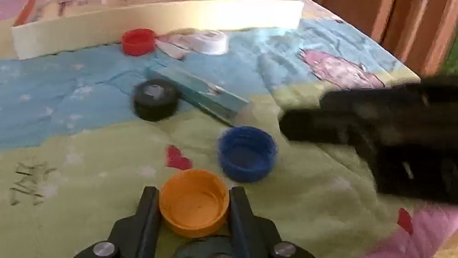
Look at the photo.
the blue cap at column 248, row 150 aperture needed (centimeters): 3.0
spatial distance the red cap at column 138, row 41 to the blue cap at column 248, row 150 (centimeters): 14.6
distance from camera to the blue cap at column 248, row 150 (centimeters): 14.9
